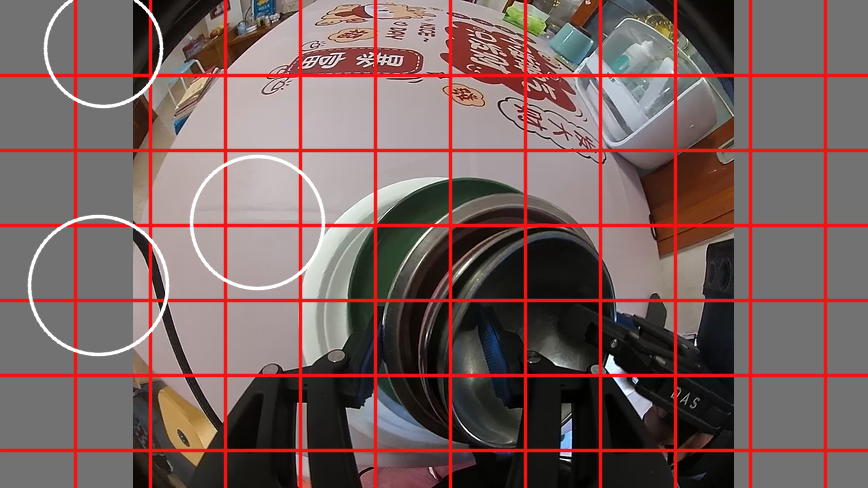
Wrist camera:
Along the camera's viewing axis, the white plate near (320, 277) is 14.9 centimetres out.
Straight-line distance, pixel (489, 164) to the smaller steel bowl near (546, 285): 15.3 centimetres.
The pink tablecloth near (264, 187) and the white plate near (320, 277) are 11.7 centimetres apart.
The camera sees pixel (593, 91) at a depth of 29.3 centimetres.
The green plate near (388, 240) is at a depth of 14.9 centimetres.
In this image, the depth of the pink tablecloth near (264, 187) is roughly 17.2 centimetres.
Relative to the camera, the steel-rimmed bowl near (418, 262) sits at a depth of 9.6 centimetres.
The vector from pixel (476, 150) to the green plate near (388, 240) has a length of 14.9 centimetres.
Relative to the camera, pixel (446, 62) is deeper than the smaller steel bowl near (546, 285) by 14.4 centimetres.
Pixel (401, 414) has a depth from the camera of 13.0 centimetres.
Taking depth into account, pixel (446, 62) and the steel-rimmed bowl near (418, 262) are 34.7 centimetres apart.
